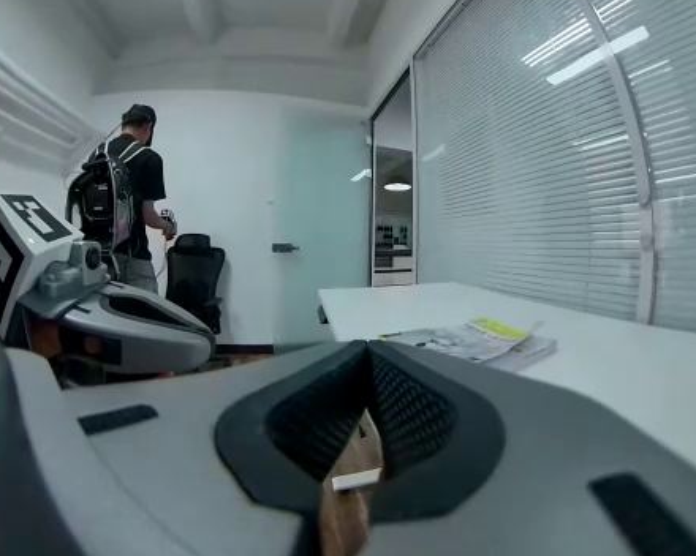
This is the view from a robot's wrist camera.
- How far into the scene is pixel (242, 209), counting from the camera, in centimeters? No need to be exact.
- That's 195 cm.
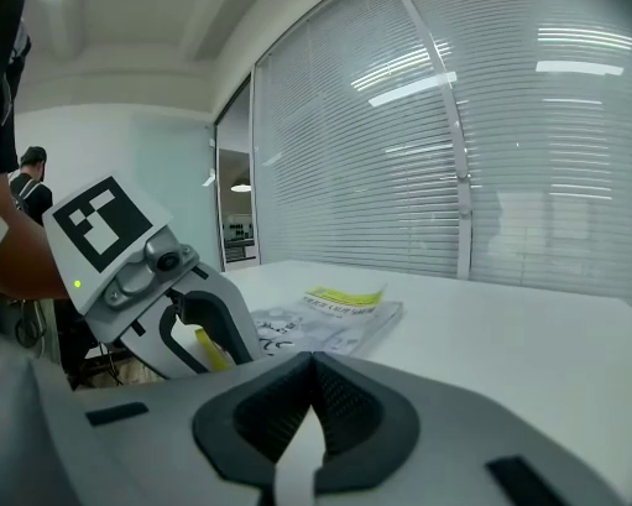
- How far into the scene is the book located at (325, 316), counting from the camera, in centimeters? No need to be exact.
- That's 27 cm.
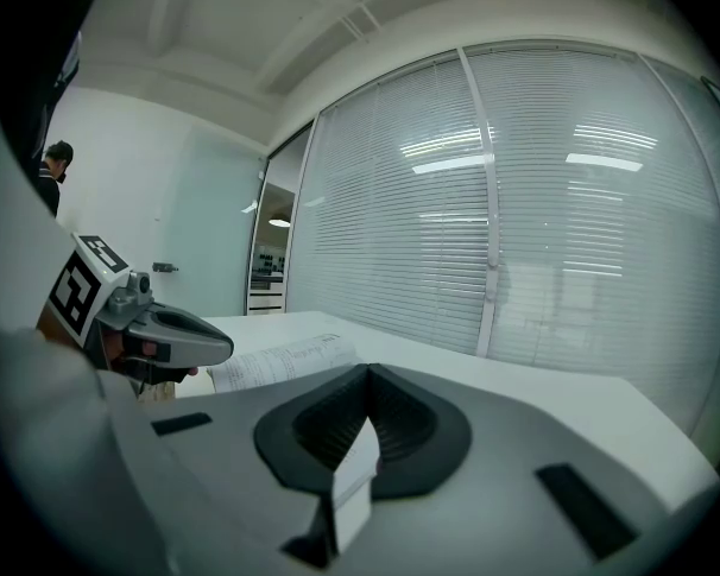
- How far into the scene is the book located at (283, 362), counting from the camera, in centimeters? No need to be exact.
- That's 26 cm.
